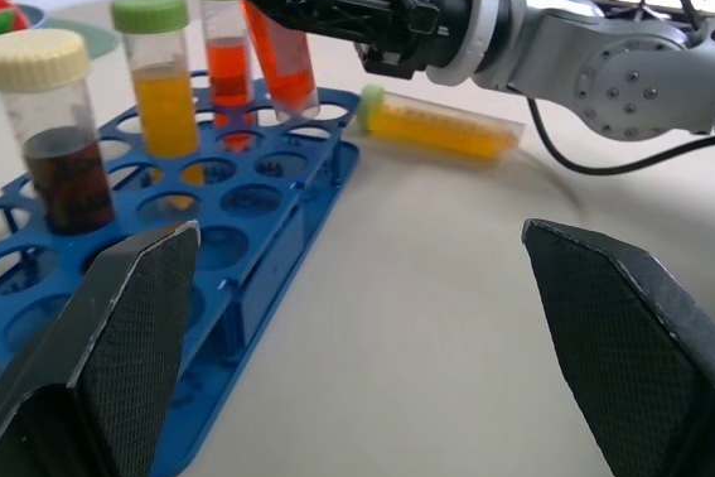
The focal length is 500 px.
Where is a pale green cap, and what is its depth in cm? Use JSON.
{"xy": [141, 13], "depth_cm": 21.4}
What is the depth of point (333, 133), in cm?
27.8
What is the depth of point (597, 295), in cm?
7.6
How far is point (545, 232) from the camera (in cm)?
9.4
